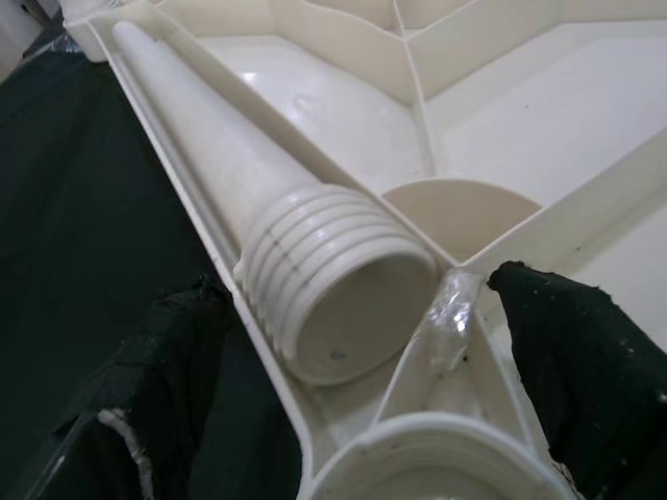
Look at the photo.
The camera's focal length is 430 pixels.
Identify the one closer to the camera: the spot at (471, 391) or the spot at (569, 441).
Looks like the spot at (569, 441).
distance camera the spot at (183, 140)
18.0 cm.
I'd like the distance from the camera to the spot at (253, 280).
That's 11.0 cm.
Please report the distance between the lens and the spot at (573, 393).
Around 7.0 cm.
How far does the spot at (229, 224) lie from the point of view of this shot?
Around 14.2 cm.
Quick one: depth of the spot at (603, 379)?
Estimated at 6.3 cm.
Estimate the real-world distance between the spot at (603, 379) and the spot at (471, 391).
~4.6 cm
